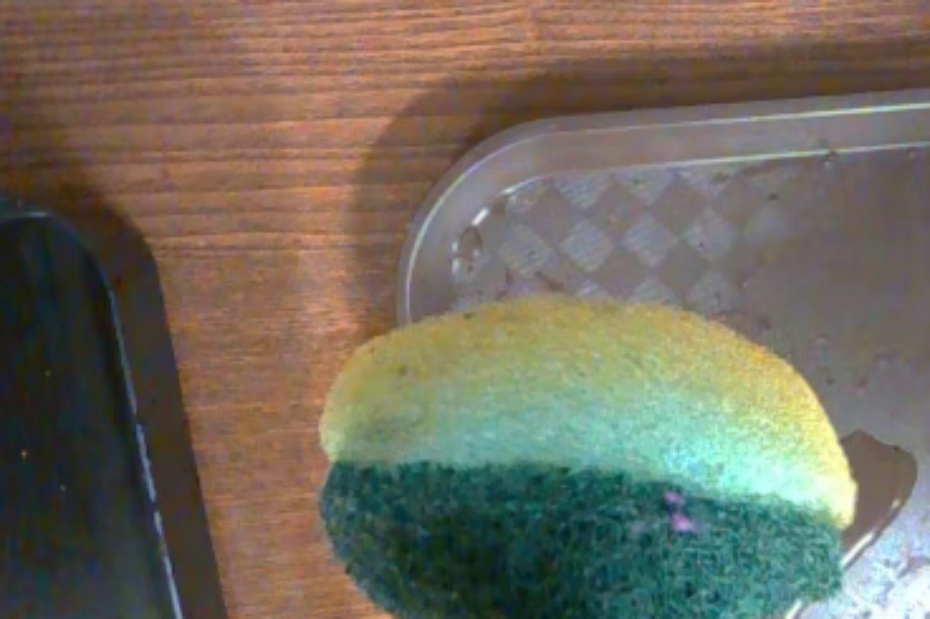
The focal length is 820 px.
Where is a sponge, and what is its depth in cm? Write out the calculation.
Position in the image: (590, 496)
Endpoints: (395, 613), (765, 351)
Span in the image = sqrt((765 - 395)**2 + (613 - 351)**2) = 453 px
Real span ~ 4.5 cm
Depth = focal length * real span / span in the image = 820 * 4.5 / 453 = 8.1 cm
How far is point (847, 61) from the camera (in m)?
0.232
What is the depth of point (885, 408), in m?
0.254
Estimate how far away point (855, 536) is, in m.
0.263
